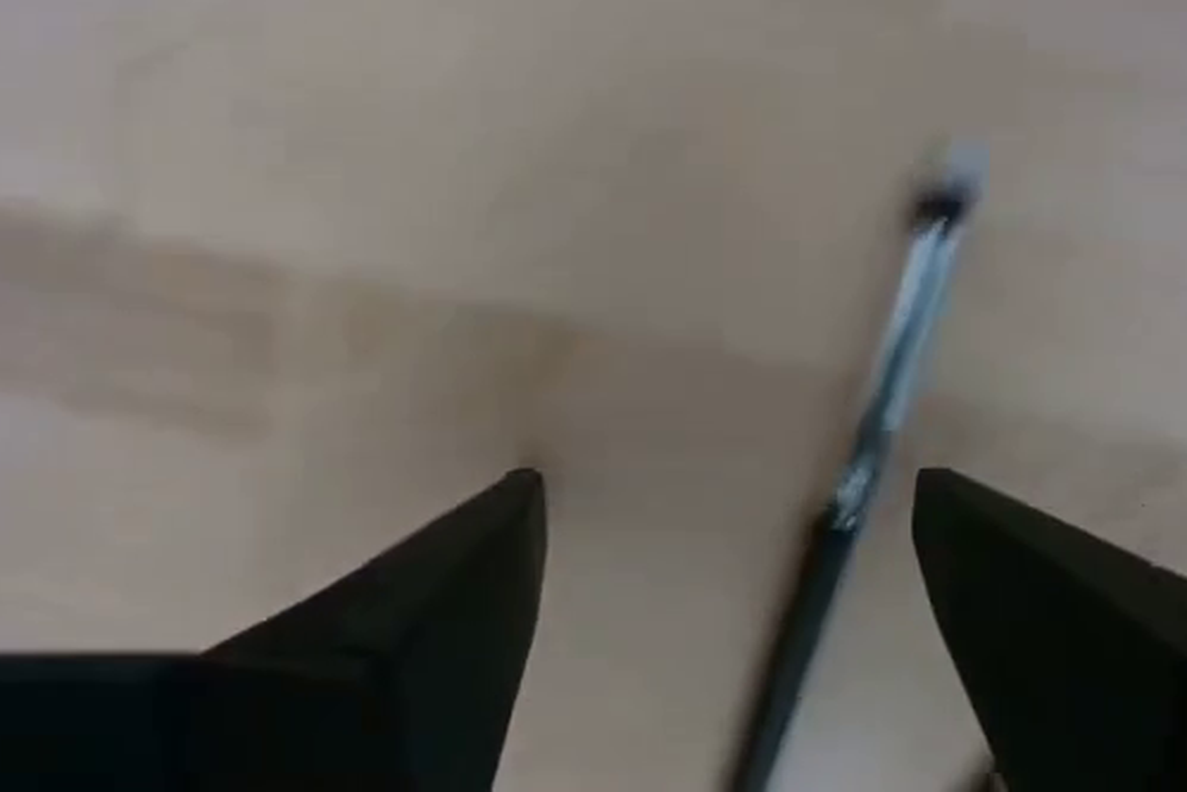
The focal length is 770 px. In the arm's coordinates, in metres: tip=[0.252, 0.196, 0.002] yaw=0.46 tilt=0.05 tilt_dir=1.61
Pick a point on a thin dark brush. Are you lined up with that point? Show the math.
Thin dark brush: pixel (886, 388)
Where the gripper would land: (716, 463)
Gap right in the image: about 0.025 m
Gap up in the image: about 0.012 m
Image right, in the arm's axes = (cos(yaw), sin(yaw)) = (cos(0.46), sin(0.46)) = (0.896, 0.444)
Image up, in the arm's axes = (-sin(yaw), cos(yaw)) = (-0.444, 0.896)
Move = gap right * image right + gap up * image up = 0.025 * (0.896, 0.444) + 0.012 * (-0.444, 0.896) = (0.017, 0.022) m
Goal = tip + move = (0.252, 0.196) + (0.017, 0.022) = (0.269, 0.218) m
Length of the move = sqrt(0.017^2 + 0.022^2) = 0.028 m
Lined up (within 0.02 m)? 0.028 >= 0.02, so no
